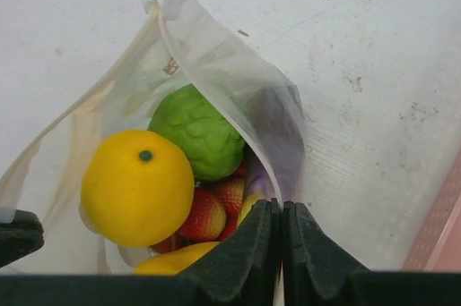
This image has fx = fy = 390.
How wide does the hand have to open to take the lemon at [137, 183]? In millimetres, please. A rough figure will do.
60 millimeters.
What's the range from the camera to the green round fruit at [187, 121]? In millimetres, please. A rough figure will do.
248 millimeters.
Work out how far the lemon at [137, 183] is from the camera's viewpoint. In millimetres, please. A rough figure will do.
207 millimeters.
